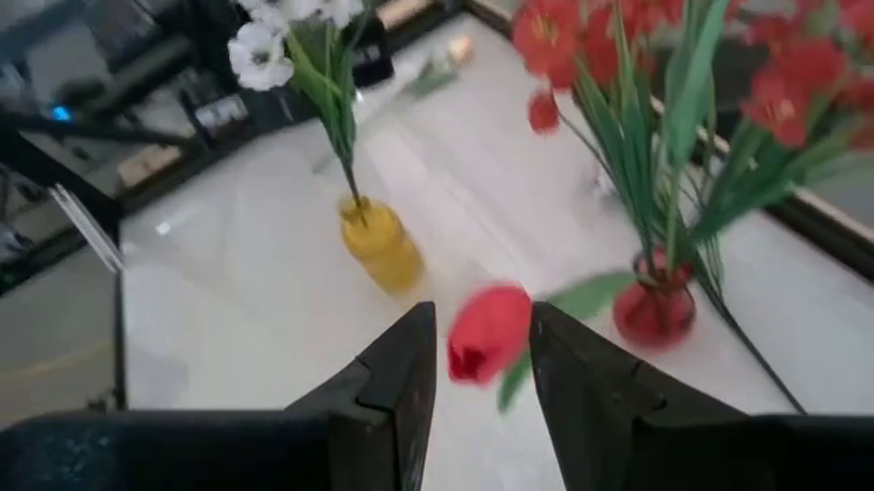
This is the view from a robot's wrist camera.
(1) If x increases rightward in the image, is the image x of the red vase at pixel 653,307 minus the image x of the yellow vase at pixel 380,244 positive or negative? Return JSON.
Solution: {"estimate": "positive"}
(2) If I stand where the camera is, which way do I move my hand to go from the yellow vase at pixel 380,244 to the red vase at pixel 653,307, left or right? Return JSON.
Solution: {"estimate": "right"}
